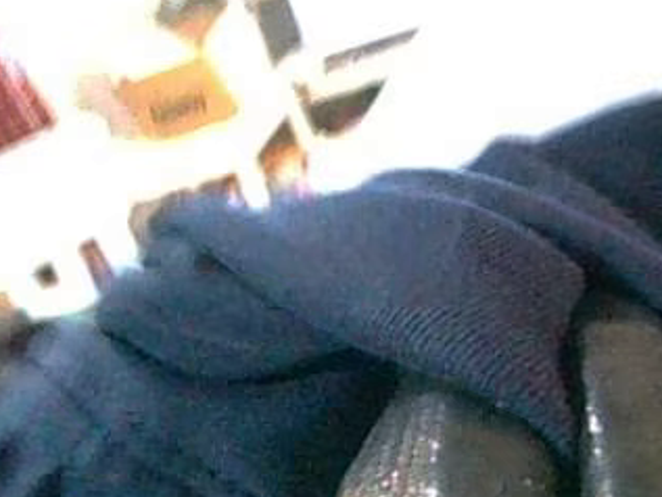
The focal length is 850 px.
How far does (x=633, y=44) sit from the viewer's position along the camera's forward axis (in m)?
0.54

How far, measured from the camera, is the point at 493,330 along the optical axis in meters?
0.07

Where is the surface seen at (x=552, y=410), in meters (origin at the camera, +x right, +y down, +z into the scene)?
(0.017, 0.013, 0.063)

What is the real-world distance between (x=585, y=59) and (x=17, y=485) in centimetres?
51.2

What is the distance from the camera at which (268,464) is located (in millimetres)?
90

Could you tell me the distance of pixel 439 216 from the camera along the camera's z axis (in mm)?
77

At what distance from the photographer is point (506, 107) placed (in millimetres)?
521

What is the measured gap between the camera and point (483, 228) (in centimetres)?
7.5

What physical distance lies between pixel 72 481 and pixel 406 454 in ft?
0.17

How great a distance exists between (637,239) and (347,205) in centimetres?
2.9

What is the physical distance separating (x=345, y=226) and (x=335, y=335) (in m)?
0.01

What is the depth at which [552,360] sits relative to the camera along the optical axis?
2.64 inches

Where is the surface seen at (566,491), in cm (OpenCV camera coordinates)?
(1.8, 1.9, 6.2)

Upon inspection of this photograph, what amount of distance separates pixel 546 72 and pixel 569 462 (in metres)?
0.53

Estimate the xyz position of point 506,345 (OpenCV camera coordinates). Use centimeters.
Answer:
(1.4, 0.8, 6.5)

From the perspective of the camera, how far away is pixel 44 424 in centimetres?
10.5

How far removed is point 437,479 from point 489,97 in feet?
1.69

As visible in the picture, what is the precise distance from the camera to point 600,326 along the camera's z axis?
0.242 feet
